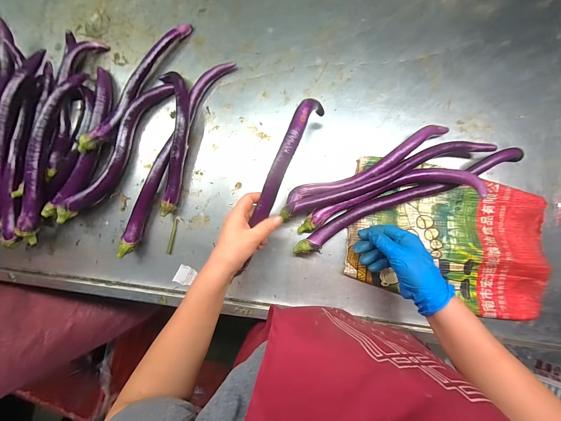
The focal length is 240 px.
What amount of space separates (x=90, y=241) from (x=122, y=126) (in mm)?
238

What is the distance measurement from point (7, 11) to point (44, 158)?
14.77 inches

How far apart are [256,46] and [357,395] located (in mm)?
556

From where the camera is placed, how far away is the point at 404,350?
0.815 feet

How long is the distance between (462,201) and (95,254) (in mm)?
697

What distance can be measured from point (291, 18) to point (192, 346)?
1.931 feet

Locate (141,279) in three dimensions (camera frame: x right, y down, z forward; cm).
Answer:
(-27.1, 13.5, 47.2)

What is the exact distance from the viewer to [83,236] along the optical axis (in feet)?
1.602

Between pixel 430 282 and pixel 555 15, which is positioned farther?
pixel 555 15

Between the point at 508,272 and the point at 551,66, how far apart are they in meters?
0.364

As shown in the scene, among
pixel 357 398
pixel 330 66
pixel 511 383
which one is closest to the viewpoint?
pixel 357 398

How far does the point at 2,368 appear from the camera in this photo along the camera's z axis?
0.462 meters

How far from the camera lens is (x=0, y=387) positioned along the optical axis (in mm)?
465

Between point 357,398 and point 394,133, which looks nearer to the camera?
point 357,398

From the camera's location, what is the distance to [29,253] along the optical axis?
50.3 centimetres

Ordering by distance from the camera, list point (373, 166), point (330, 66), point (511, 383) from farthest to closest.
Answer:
point (330, 66) > point (373, 166) > point (511, 383)

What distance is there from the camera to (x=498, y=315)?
1.287 ft

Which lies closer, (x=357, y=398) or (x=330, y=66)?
(x=357, y=398)

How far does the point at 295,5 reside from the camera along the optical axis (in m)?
0.473

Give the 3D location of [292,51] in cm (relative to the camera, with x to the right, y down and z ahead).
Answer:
(2.3, -31.1, 47.3)

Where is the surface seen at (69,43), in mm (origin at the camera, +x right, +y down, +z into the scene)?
(-414, -328, 475)

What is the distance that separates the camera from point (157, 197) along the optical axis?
0.468 meters

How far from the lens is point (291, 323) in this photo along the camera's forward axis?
23.5cm
